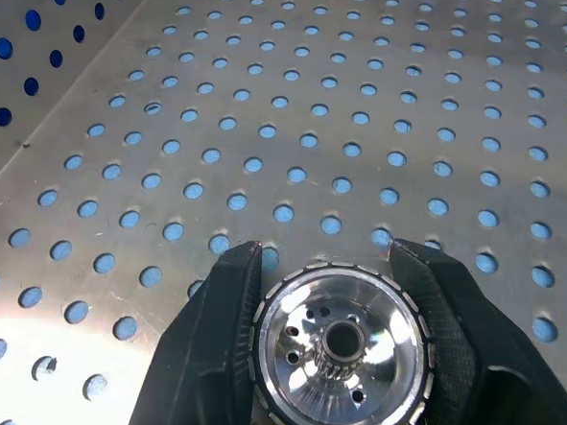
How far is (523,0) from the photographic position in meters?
0.177

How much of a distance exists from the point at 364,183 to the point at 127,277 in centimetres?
7.9

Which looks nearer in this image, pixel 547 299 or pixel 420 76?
pixel 547 299

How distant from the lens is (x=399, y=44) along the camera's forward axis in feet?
0.526

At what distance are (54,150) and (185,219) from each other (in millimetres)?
58

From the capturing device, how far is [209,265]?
11.0 cm

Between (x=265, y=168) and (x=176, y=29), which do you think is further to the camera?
(x=176, y=29)

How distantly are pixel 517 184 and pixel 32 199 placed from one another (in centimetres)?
16.0

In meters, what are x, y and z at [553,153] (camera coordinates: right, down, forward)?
(0.094, -0.021, 0.131)

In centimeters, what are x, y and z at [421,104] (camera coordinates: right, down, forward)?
(5.2, -4.1, 14.3)

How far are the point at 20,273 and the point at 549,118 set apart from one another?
186mm

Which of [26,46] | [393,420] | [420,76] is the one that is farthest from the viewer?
[420,76]

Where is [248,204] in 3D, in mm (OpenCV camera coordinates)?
(-11, -2, 121)

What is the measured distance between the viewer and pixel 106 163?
130mm

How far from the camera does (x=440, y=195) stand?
12.3 centimetres

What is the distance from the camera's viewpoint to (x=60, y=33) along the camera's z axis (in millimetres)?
139

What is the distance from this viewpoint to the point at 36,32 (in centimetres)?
13.0

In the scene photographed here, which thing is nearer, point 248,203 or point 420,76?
point 248,203

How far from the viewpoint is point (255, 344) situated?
0.283ft

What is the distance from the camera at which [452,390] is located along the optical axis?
0.225ft

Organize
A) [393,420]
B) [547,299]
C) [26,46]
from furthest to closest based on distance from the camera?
[26,46], [547,299], [393,420]

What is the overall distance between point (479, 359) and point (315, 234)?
0.200 feet

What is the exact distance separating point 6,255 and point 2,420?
4.6cm
